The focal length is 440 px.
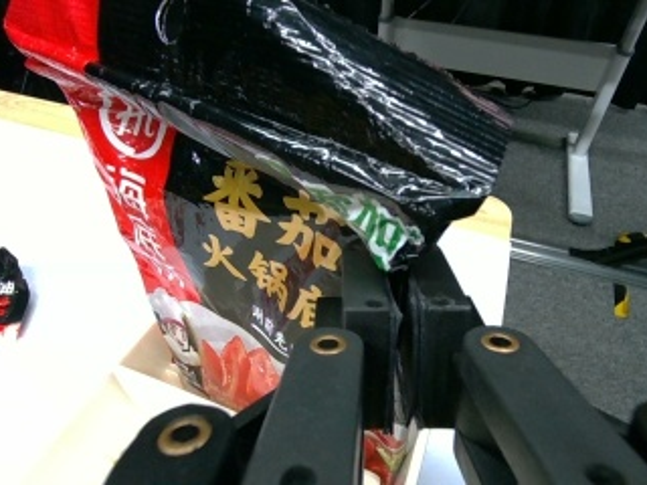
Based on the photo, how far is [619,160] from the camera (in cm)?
157.5

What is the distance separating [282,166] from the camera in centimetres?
8.5

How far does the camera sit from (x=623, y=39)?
1258 millimetres

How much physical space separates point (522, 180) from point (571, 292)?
482 mm

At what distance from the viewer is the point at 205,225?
0.129 m

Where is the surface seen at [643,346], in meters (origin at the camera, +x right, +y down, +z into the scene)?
(0.803, 0.261, 1.044)

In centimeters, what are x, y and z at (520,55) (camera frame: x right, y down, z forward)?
(66.4, -63.0, 143.1)

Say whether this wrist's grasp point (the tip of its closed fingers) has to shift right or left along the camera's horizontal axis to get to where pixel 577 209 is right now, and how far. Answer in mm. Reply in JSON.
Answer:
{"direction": "right", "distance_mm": 781}

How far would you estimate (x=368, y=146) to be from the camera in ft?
0.261

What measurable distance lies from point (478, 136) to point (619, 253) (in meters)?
1.335

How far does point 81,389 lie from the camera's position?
0.850ft

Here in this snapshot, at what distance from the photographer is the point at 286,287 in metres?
0.121

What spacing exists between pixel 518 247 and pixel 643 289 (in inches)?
13.86

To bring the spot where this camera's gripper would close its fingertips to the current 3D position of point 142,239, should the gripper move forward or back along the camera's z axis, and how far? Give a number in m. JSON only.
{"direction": "forward", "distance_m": 0.051}

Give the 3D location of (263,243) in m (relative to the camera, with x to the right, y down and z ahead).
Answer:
(-0.016, 0.000, 0.118)

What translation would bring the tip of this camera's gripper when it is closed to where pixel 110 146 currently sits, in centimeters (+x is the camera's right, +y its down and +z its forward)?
(-7.9, -3.5, 2.2)

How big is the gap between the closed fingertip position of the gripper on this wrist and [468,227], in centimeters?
27.0

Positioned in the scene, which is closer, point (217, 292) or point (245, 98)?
point (245, 98)

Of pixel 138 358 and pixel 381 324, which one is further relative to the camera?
pixel 138 358

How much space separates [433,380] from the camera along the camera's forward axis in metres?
0.076

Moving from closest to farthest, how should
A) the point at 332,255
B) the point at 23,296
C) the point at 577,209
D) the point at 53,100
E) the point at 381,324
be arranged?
1. the point at 381,324
2. the point at 332,255
3. the point at 23,296
4. the point at 577,209
5. the point at 53,100

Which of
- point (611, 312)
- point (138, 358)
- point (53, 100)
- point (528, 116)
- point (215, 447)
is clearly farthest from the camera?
point (528, 116)

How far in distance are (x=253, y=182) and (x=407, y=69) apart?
45 millimetres

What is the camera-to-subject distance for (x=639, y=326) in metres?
1.083

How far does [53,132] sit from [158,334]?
33.9 cm

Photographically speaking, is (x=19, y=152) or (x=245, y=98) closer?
(x=245, y=98)

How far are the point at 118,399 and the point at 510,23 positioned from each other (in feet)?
6.469
